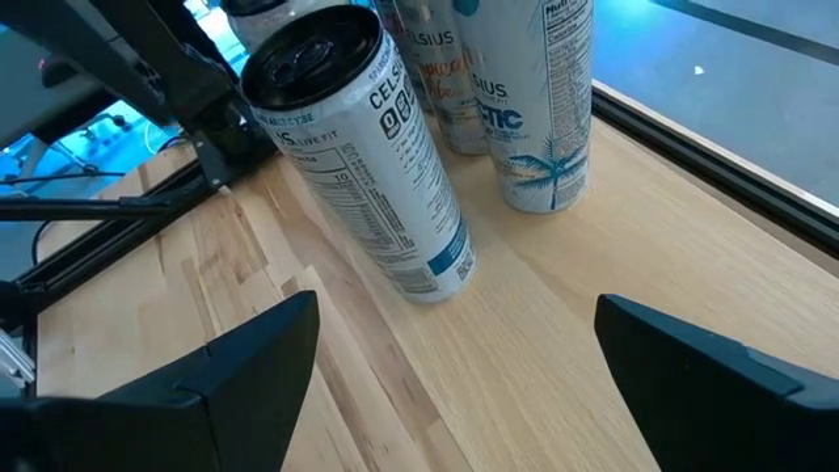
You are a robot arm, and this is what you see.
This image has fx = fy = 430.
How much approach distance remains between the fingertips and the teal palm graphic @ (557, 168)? 13.3 centimeters
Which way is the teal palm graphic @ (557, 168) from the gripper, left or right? Right
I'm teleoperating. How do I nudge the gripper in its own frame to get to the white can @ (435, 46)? Left by 0.7 centimeters, up by 7.1 centimeters, forward by 16.1 centimeters
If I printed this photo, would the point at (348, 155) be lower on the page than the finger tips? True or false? False
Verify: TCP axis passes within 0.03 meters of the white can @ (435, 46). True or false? False
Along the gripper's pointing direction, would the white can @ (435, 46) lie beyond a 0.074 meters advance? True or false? True
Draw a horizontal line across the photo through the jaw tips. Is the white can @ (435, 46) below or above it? Above
